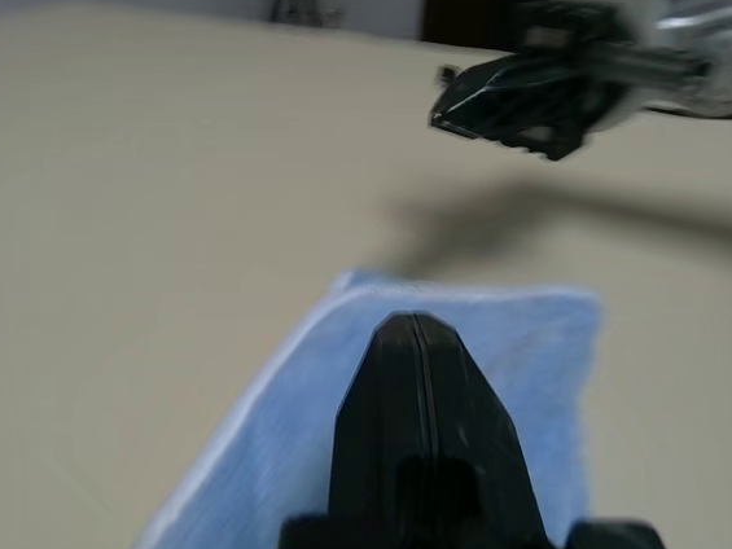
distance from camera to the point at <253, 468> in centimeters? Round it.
16

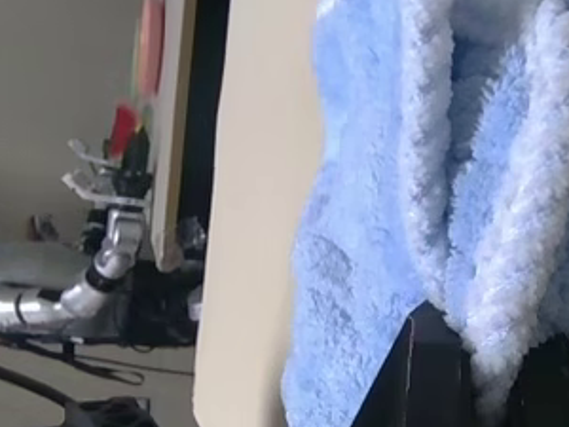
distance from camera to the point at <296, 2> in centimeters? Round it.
48

